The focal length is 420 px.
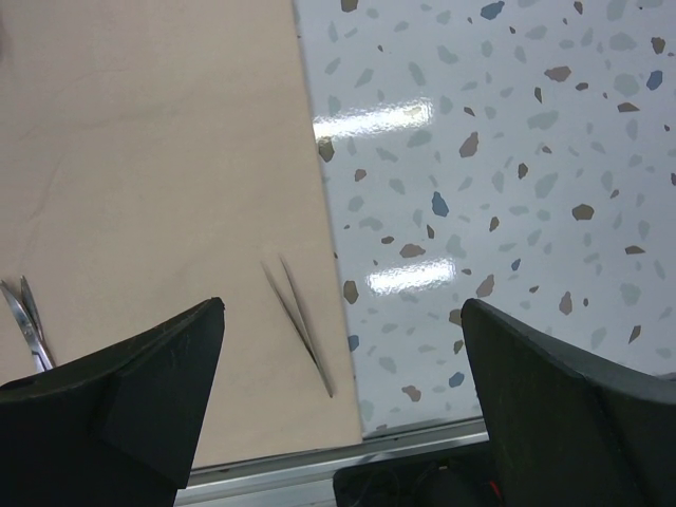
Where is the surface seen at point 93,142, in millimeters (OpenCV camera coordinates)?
(-196, -91, 318)

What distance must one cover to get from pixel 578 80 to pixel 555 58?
2.6 centimetres

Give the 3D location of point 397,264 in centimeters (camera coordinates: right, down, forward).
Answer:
(4.3, 0.4, 35.0)

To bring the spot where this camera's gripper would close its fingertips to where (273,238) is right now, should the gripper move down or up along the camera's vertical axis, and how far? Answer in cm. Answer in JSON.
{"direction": "up", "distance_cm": 3.6}

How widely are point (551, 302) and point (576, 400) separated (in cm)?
31.7

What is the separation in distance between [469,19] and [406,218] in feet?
0.527

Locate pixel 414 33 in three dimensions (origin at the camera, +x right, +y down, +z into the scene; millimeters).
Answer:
(53, -176, 319)

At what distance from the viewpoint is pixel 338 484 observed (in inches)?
14.70

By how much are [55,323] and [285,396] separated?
201mm

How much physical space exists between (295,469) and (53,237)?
0.286m

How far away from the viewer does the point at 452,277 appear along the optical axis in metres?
0.354

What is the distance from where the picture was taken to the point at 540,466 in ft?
0.298

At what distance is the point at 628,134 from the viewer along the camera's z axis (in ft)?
1.114

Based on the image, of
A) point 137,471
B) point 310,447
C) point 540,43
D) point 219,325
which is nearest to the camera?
point 137,471

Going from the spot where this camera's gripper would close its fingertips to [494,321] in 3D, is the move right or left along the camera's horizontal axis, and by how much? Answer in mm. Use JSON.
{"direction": "right", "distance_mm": 44}

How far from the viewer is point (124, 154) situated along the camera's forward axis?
0.321 m

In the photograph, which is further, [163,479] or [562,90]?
[562,90]

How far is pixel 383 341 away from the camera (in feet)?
1.185

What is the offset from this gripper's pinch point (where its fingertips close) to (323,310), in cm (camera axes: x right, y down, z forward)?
(-1.8, 2.4, 20.1)

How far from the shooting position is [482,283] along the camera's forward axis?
356mm

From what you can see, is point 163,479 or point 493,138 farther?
point 493,138

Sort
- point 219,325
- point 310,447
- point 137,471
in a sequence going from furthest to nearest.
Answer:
1. point 310,447
2. point 219,325
3. point 137,471

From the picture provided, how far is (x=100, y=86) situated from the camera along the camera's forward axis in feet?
1.023

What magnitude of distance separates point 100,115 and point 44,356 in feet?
0.672

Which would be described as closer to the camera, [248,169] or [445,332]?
[248,169]

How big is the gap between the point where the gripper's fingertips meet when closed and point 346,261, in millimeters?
199

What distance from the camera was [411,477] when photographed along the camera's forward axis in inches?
14.64
